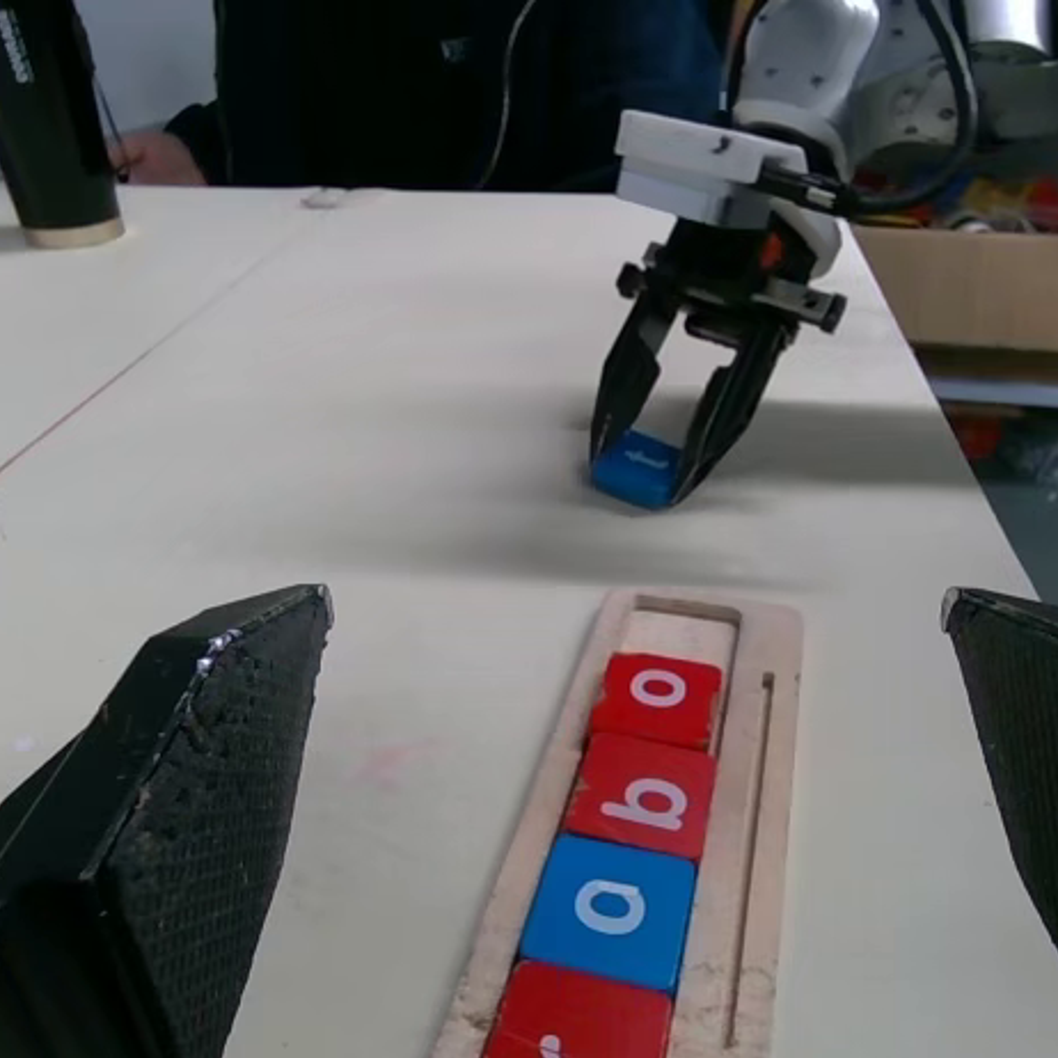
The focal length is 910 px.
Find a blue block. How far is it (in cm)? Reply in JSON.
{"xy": [610, 914], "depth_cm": 18.8}
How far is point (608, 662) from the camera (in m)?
0.264
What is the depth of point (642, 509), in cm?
34.6
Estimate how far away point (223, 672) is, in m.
0.075
